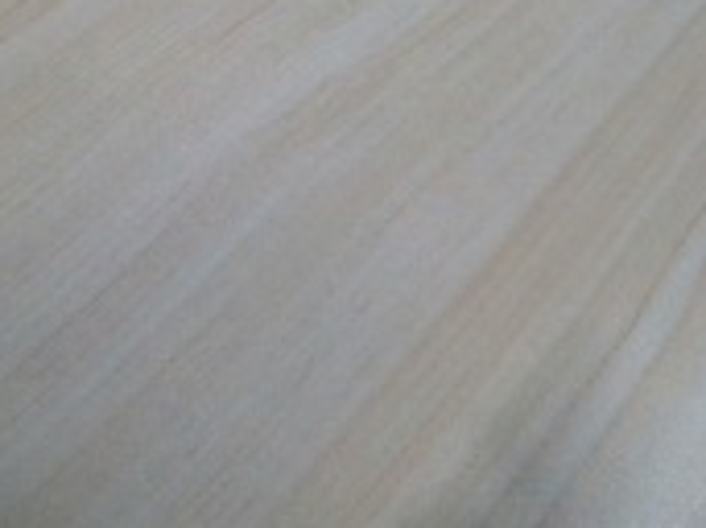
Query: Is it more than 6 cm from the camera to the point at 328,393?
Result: Yep.
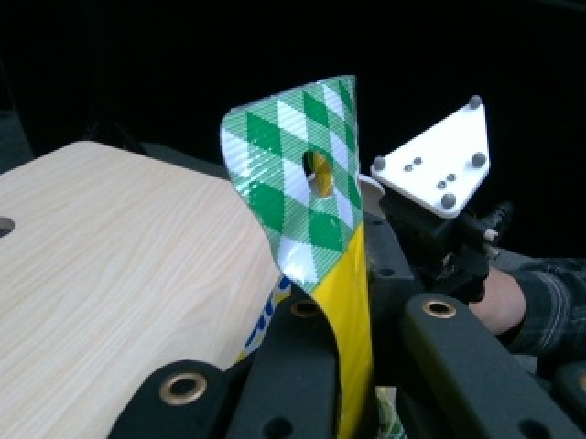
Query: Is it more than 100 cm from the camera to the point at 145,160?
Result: Nope.
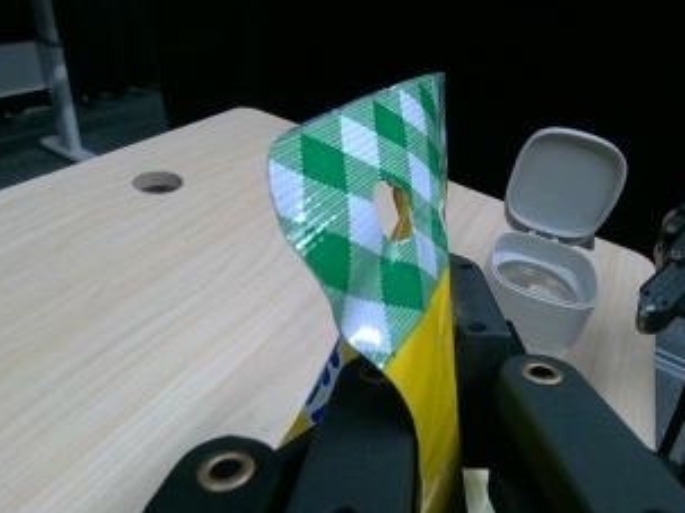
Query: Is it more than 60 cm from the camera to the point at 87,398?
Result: Nope.
